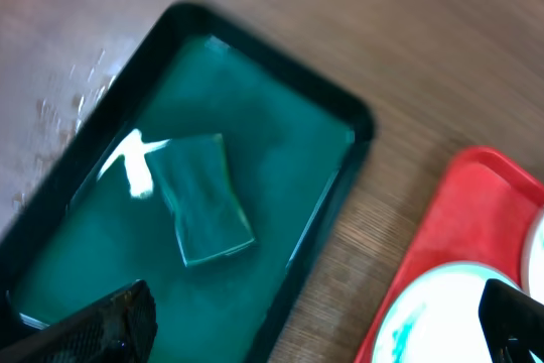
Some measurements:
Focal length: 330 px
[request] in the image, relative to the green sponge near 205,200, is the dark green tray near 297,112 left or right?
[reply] Right
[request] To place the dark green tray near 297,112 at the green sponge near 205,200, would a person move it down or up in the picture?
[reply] Down
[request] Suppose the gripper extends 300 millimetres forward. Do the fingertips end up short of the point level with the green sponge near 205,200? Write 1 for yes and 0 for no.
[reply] 0
